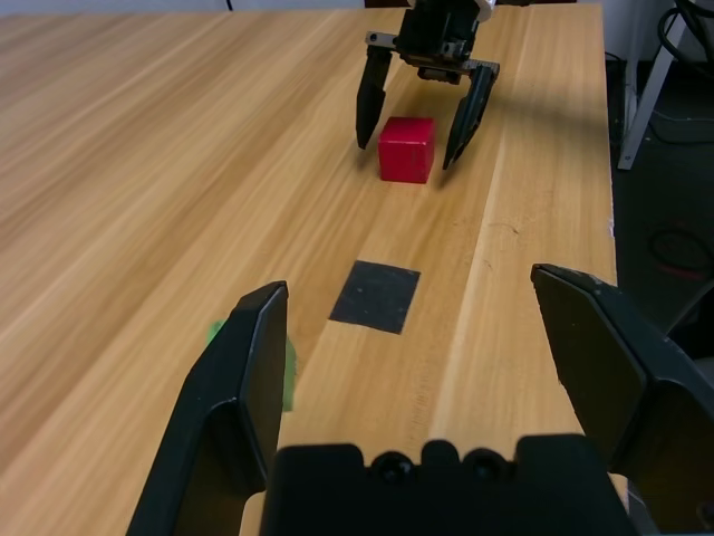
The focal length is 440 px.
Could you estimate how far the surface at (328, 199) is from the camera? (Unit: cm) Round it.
Approximately 37 cm.
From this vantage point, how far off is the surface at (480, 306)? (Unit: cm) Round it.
Approximately 28 cm.
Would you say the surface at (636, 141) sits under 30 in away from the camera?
no
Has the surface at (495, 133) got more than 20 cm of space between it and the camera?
yes
